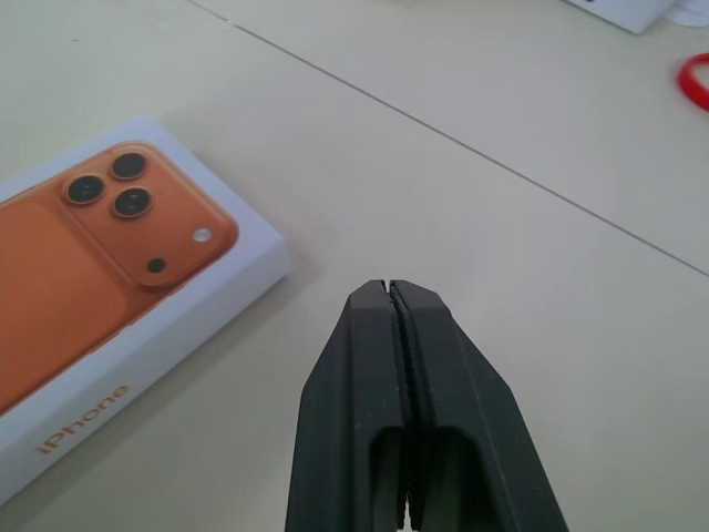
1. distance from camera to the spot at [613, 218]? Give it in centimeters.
22.7 centimeters
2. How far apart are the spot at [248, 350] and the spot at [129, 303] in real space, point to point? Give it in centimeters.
4.7 centimeters
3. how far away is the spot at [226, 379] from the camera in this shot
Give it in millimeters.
166 millimeters
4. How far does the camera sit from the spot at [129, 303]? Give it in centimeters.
15.0 centimeters
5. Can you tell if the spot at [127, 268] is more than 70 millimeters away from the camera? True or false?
true
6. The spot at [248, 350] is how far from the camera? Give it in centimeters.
17.3 centimeters
